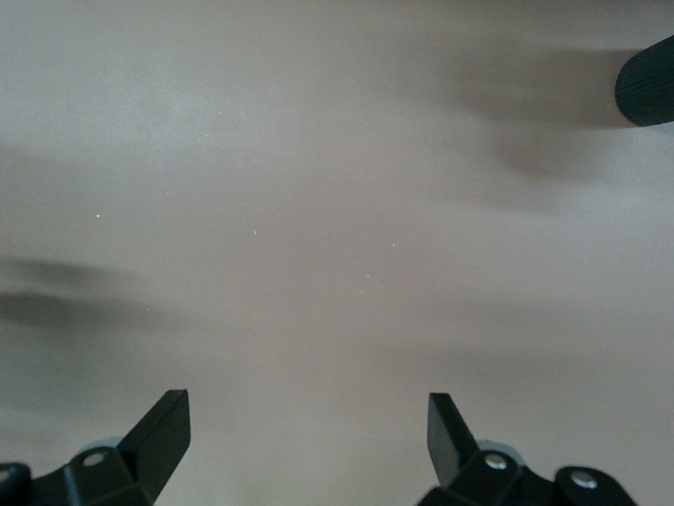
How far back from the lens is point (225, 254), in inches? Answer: 22.4
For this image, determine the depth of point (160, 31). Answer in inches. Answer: 20.6
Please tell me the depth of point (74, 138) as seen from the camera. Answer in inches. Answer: 21.6
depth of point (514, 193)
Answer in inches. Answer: 21.5
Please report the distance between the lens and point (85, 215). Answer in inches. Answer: 22.2
